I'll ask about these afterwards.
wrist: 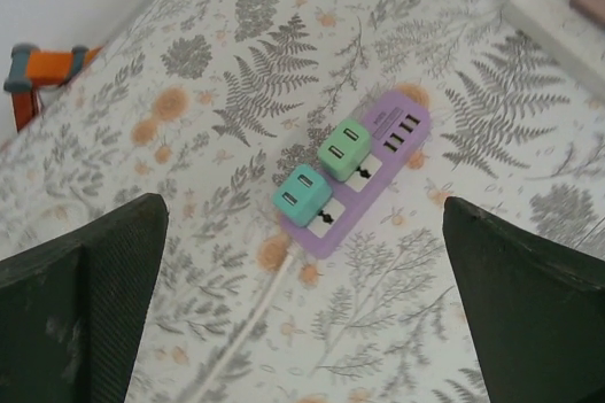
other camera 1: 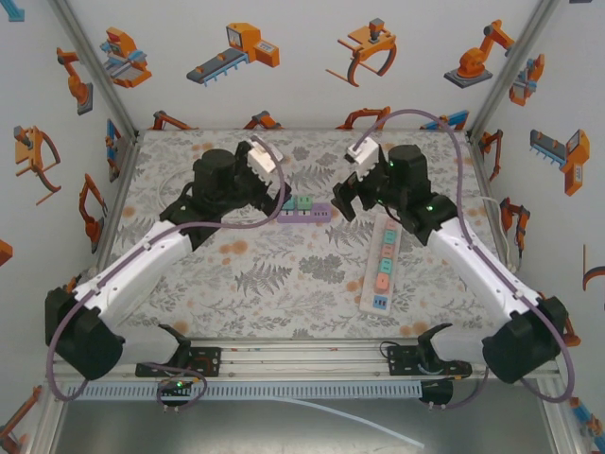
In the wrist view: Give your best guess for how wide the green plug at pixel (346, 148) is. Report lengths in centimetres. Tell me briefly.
Roughly 4.3cm.
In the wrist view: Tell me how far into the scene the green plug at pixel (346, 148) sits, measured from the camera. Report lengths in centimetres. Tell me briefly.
About 34.5cm from the camera.
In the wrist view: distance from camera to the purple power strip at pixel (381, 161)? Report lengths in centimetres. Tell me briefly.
Roughly 38.4cm.
